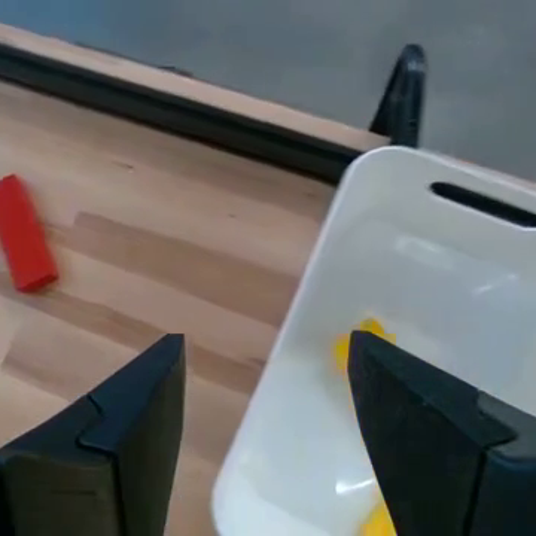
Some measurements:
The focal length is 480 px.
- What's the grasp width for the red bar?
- Approx. 1.1 inches
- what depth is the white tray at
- Approx. 11.4 inches
